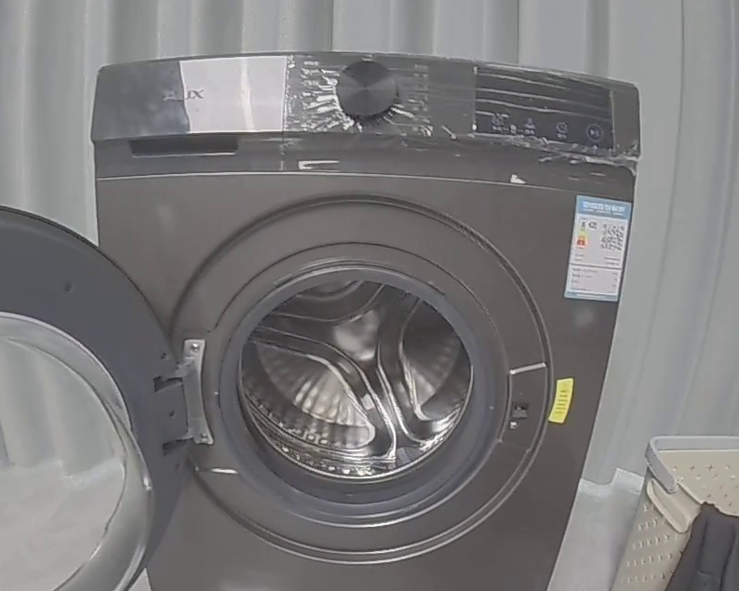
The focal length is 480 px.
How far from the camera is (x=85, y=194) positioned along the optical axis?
1.02m

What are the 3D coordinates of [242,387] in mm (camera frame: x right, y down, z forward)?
(-152, 109, 560)

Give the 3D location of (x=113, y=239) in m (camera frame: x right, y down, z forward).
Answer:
(-0.280, -0.067, 0.496)

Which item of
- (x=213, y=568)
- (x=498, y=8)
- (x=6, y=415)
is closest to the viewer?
(x=213, y=568)

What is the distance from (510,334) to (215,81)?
40.7 centimetres

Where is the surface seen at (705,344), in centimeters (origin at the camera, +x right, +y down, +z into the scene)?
(89.8, 10.7, 115.2)

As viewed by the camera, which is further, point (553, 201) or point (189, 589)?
point (189, 589)

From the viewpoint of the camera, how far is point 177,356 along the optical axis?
524 millimetres

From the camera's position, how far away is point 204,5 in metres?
0.90

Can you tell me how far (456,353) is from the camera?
580mm

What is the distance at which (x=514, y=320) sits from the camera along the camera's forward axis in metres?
0.52

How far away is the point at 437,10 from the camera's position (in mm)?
971

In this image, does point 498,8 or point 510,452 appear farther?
point 498,8

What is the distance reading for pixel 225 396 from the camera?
20.97 inches

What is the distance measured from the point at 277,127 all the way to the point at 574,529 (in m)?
1.04

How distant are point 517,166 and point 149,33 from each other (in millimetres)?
906

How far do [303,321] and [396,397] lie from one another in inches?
5.97

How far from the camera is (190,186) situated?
1.588ft

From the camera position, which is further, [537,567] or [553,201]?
[537,567]

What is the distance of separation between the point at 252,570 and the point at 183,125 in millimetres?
557

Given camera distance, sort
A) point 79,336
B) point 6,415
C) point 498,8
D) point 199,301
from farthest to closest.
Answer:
1. point 6,415
2. point 498,8
3. point 199,301
4. point 79,336

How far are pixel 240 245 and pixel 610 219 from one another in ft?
1.29

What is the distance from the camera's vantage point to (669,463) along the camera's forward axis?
72.4 cm
